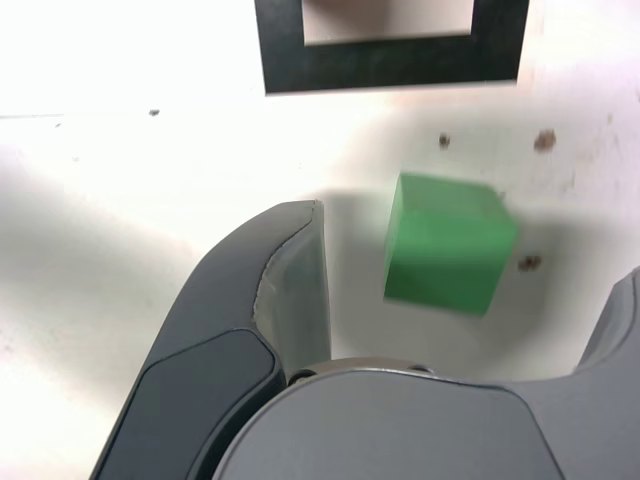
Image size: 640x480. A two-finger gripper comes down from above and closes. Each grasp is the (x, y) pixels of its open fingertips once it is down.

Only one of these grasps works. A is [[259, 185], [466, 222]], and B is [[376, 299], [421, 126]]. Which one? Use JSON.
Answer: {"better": "B", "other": "finger_hits_object"}

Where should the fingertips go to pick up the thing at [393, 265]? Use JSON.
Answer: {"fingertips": [[357, 211], [536, 212]]}

